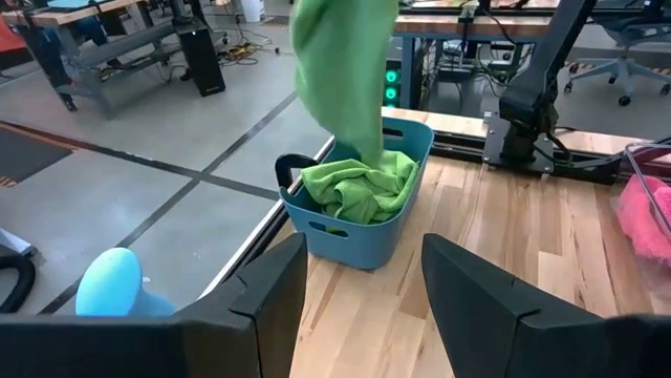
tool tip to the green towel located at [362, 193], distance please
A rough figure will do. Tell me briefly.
Looks like 424 millimetres.
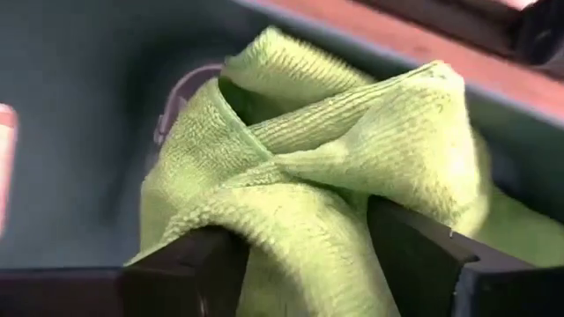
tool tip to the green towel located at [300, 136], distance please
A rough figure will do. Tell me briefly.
Looks like 29 millimetres.
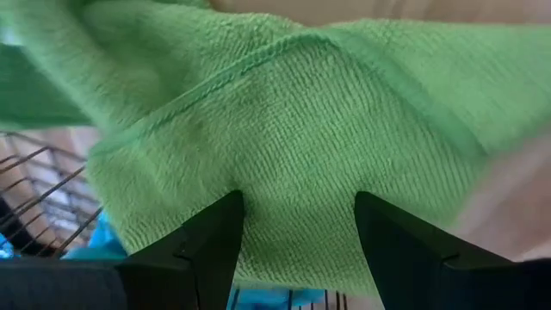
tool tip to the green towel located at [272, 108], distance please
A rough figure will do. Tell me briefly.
Looks like 40 millimetres.
